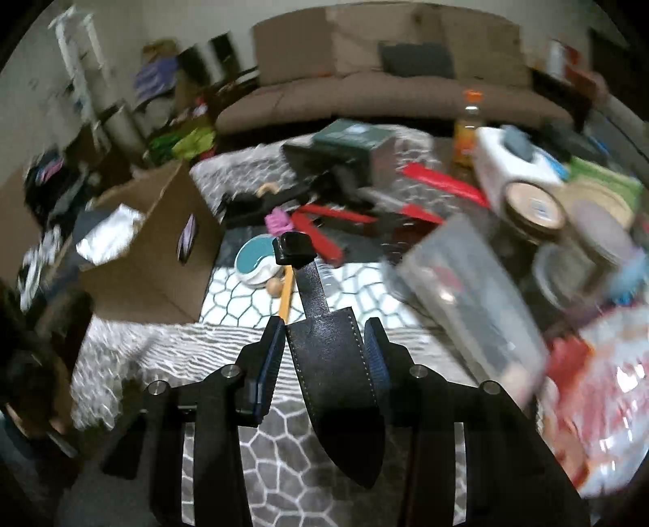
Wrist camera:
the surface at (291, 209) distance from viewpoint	38.1cm
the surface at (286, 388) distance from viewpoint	24.3cm
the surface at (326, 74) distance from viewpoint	119.9cm
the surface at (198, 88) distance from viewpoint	143.3cm
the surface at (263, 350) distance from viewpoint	9.4cm
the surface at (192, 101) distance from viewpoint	137.6cm
